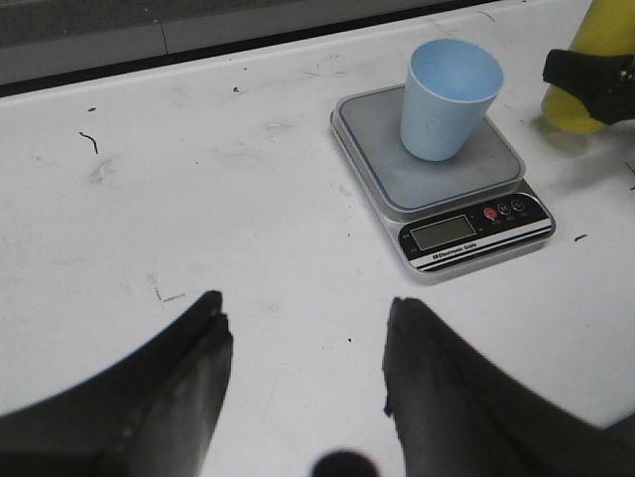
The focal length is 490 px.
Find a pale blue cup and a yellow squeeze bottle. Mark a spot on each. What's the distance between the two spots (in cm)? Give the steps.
Pale blue cup: at (454, 79), depth ≈ 42.4 cm
Yellow squeeze bottle: at (605, 34), depth ≈ 40.8 cm
Offset in the image plane ≈ 12.5 cm
Depth offset = 42.4 - 40.8 = 1.6 cm
Straight-line distance = √(offset in the image plane² + depth offset²) = √(12.5² + 1.6²) = 12.6 cm
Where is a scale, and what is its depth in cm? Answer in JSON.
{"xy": [461, 214], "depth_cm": 42.9}
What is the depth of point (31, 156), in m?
0.460
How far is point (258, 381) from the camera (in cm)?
35.8
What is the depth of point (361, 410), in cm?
35.1
